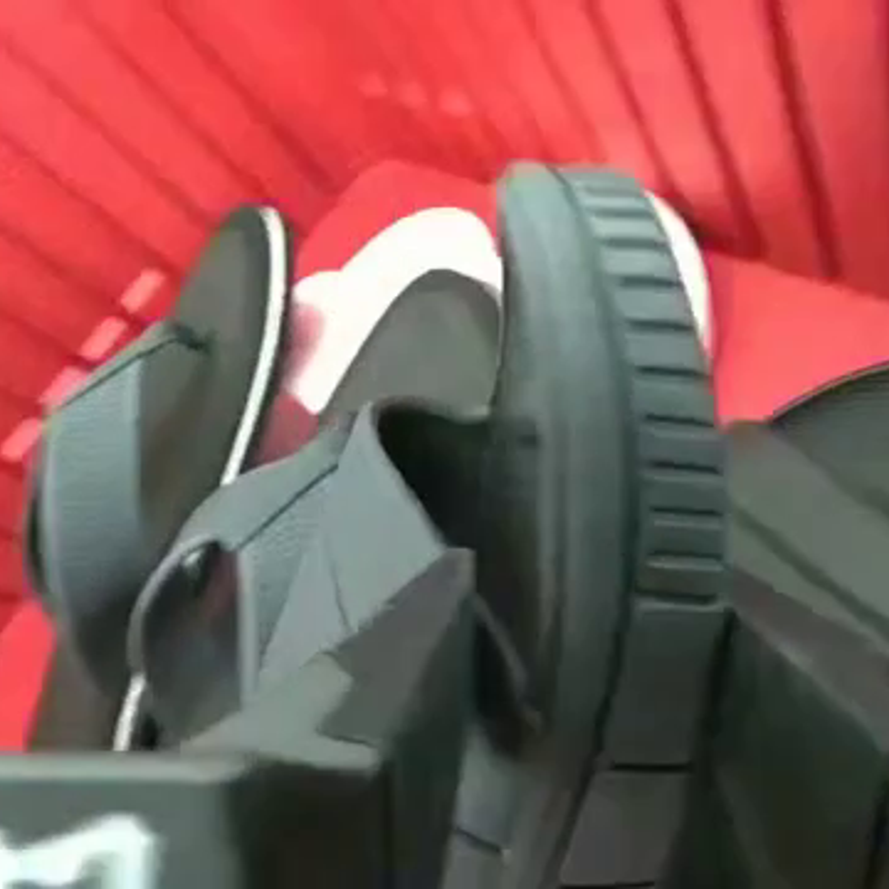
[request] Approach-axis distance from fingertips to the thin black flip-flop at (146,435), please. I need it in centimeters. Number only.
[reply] 16.4
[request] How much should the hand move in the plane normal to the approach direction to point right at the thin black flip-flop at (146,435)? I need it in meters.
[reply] left: 0.134 / down: 0.037
